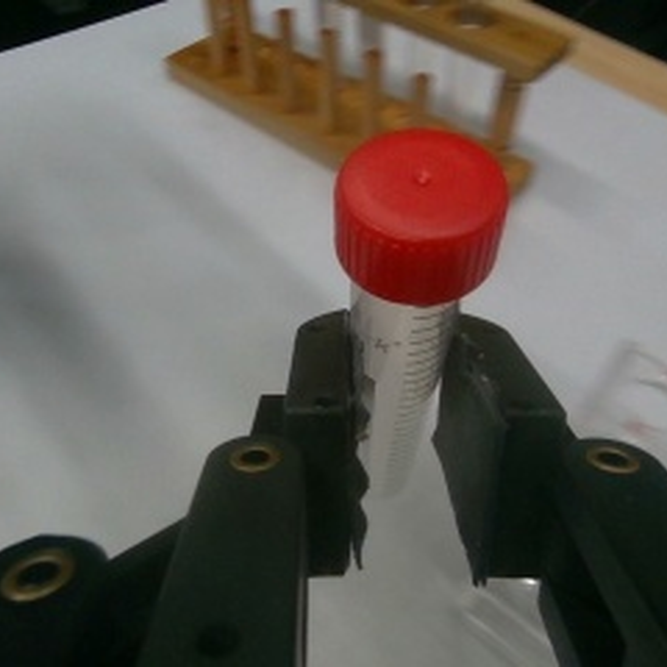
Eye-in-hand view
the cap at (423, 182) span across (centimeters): 1.6
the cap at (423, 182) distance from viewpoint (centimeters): 5.9
